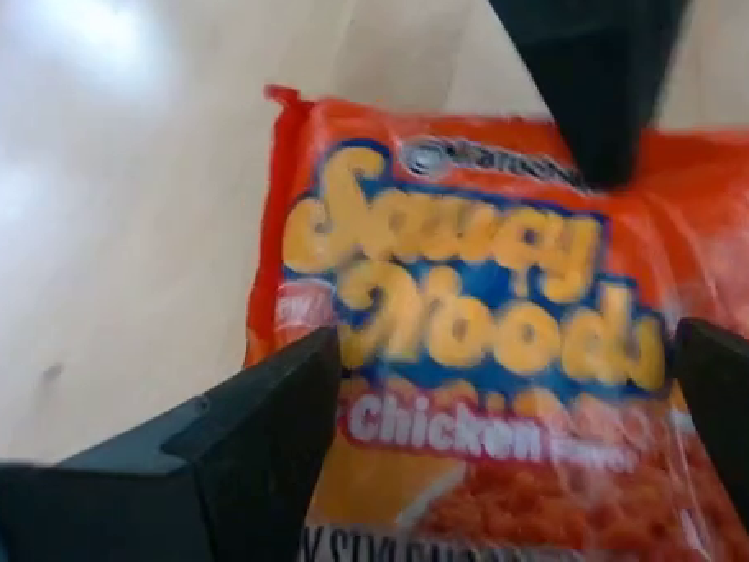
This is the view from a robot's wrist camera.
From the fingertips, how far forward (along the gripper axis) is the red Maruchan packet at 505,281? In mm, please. Roughly 8 mm ahead of the tips.
